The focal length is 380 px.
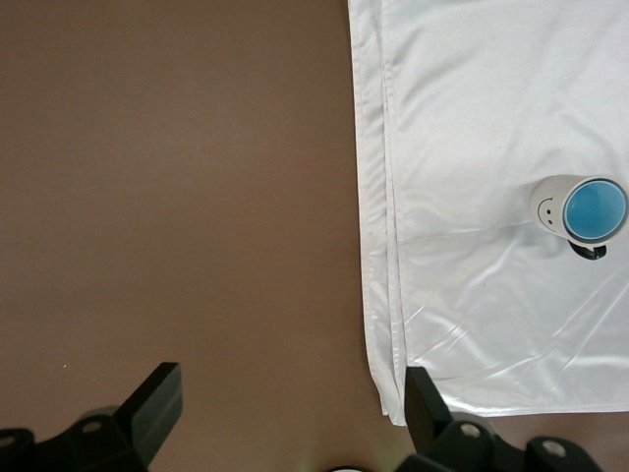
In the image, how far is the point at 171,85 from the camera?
54.4 cm

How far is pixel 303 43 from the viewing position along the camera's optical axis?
53.0cm

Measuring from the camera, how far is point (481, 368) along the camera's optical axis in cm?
63.5

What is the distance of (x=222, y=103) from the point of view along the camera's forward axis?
1.800ft

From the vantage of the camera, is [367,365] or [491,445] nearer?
[491,445]

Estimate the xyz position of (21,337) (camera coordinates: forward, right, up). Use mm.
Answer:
(635, -498, -164)

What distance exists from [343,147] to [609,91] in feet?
1.265

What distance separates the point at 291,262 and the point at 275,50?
0.308 meters

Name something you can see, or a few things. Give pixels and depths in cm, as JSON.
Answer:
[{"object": "off-white white mug", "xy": [552, 205], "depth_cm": 51.4}]

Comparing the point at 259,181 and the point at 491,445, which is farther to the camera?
the point at 259,181

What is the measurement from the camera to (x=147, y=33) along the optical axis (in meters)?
0.530

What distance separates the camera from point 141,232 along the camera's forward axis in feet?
1.942

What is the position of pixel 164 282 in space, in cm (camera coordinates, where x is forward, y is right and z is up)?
(61.0, -24.6, -6.8)

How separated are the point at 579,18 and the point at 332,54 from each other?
33.9 cm

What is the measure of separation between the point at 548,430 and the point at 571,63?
59.7 centimetres

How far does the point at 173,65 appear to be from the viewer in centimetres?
53.8

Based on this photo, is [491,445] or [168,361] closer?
[491,445]

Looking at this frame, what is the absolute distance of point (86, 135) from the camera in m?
0.561
